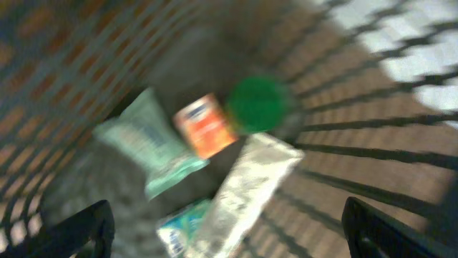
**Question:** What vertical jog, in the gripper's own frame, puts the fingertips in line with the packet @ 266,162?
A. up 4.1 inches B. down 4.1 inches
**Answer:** B. down 4.1 inches

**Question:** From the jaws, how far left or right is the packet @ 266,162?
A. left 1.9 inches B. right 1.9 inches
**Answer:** B. right 1.9 inches

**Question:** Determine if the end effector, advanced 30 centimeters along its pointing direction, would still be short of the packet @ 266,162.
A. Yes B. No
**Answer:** B. No

